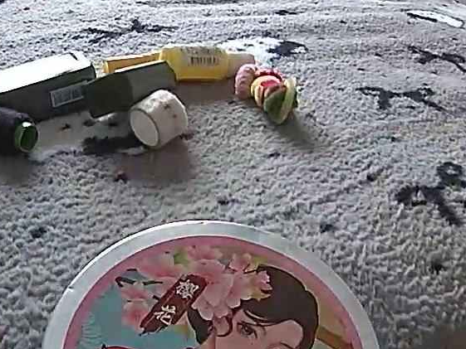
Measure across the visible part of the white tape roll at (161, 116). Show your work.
Physical size ≈ 3.8 cm
Edges: (133, 133), (182, 104)
Size in the image = √((182 - 133)² + (133 - 104)²) = 57 px
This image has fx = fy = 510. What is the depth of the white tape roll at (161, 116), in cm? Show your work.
Depth = focal length · physical size / size in the image = 510 · 3.8 / 57 = 34.0 cm
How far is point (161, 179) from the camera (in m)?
0.314
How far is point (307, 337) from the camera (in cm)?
9.9
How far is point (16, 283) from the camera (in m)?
0.238
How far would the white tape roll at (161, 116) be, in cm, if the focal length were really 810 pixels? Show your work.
Depth = focal length · physical size / size in the image = 810 · 3.8 / 57 = 54.0 cm
